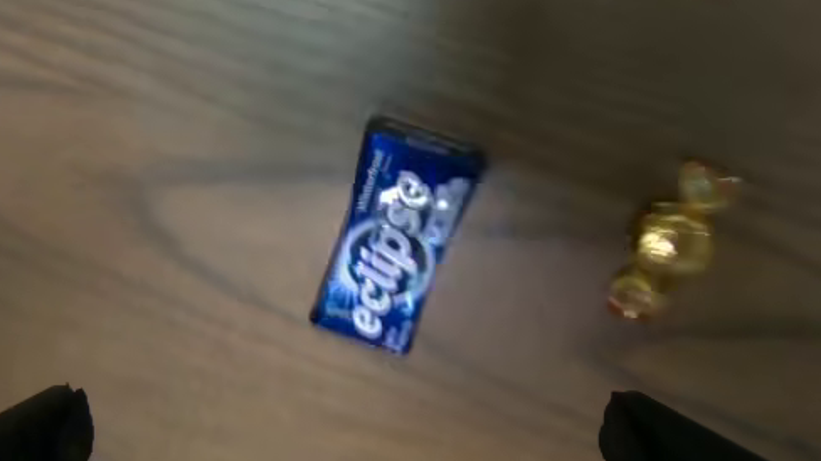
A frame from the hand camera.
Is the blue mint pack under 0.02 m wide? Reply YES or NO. NO
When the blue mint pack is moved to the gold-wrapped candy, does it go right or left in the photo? Right
